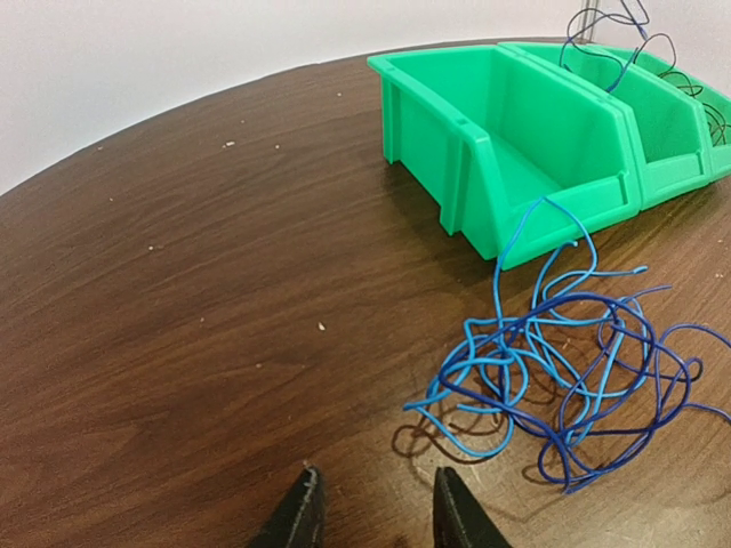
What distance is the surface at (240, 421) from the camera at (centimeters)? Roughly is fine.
around 17 centimeters
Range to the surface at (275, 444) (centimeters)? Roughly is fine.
around 16 centimeters
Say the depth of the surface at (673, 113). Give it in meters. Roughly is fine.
around 0.24 meters
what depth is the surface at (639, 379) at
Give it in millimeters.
around 163 millimeters
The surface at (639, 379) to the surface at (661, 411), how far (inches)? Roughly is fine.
around 1 inch
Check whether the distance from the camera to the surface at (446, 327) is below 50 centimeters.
yes
